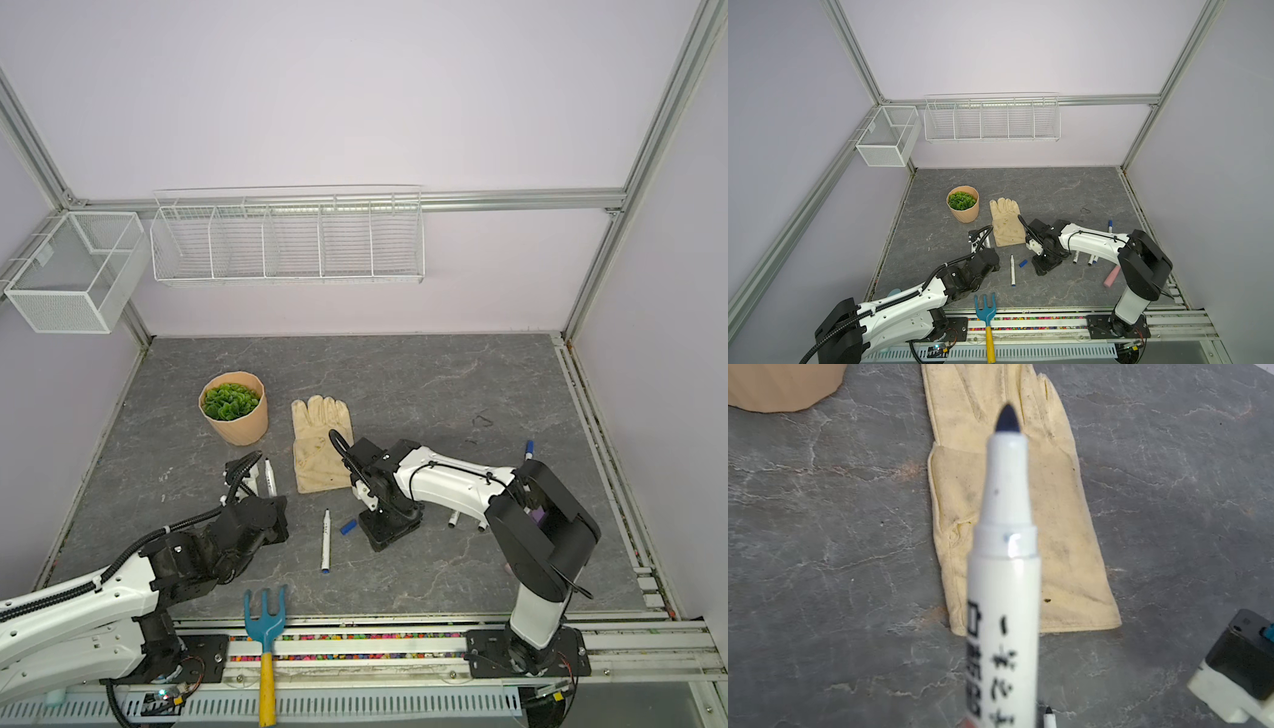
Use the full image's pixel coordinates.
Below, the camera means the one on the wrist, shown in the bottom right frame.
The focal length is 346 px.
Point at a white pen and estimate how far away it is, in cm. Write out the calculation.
Location: (1002, 598)
Edges: (966, 644), (1038, 645)
Apparent size = √((1038 − 966)² + (645 − 644)²) = 72 px
Actual size ≈ 1.2 cm
Distance from the camera = focal length × actual size / apparent size = 346 × 1.2 / 72 = 5.8 cm
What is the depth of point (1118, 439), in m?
0.350
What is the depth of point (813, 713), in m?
0.174
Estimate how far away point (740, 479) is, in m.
0.201
